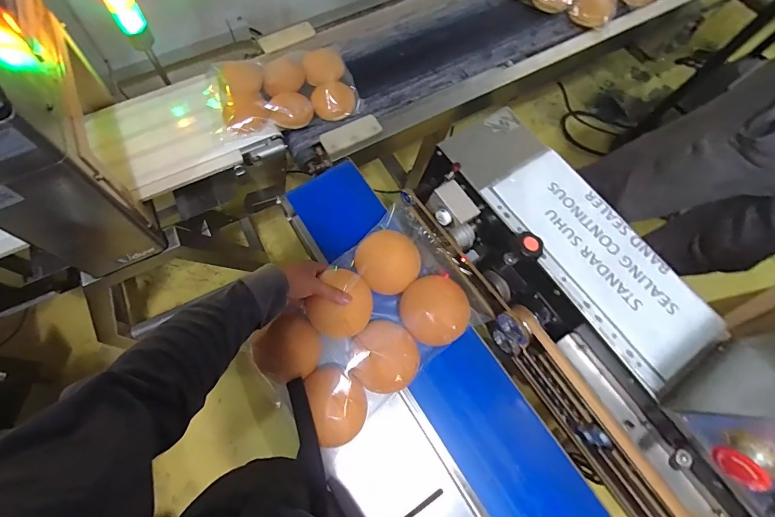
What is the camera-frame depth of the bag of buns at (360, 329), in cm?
56.3
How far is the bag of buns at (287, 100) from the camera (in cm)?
87.3
